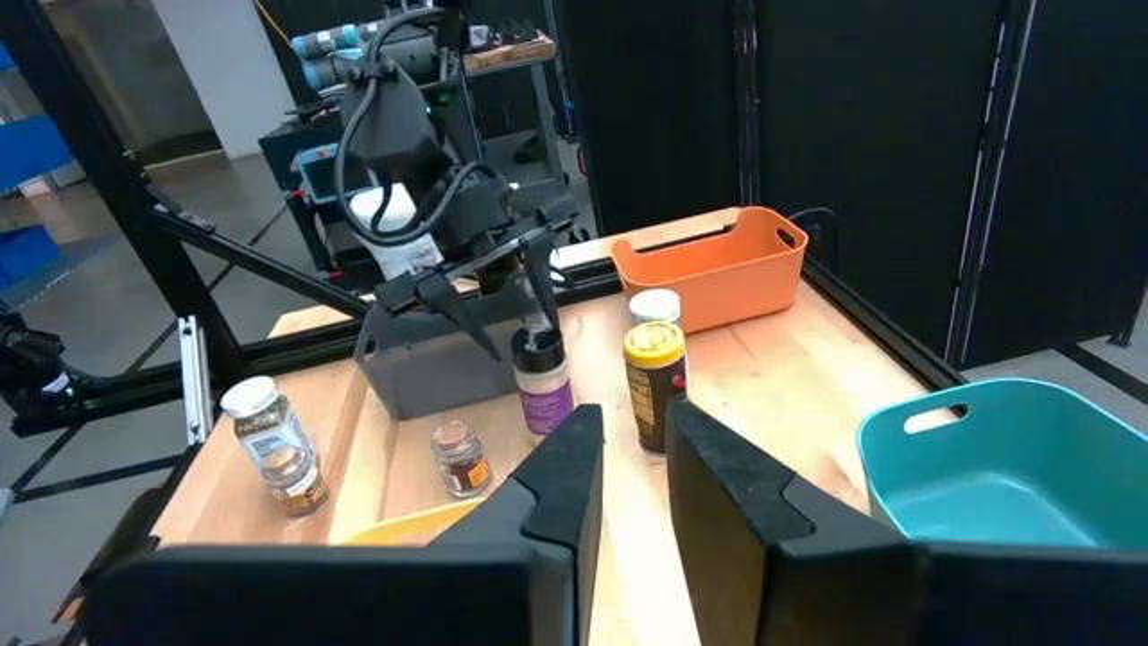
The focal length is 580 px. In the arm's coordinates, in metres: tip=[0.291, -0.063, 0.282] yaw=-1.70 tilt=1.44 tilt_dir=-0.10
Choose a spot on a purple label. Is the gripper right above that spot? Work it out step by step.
Purple label: pixel (540, 388)
Where the gripper would land: below the image
Offset right in the image ≈ -0.083 m
Offset up in the image ≈ 0.314 m
Image right, in the arm's axes = (cos(yaw), sin(yaw)) = (cos(-1.70), sin(-1.70)) = (-0.129, -0.992)
Image up, in the arm's axes = (-sin(yaw), cos(yaw)) = (0.992, -0.129)
Move = offset right * image right + offset up * image up = -0.083 * (-0.129, -0.992) + 0.314 * (0.992, -0.129) = (0.322, 0.042) m
Target = tip + move = (0.291, -0.063) + (0.322, 0.042) = (0.613, -0.021) m
Distance to move = sqrt(0.322^2 + 0.042^2) = 0.325 m
Lined up (within 0.02 m)? 0.325 >= 0.02, so no
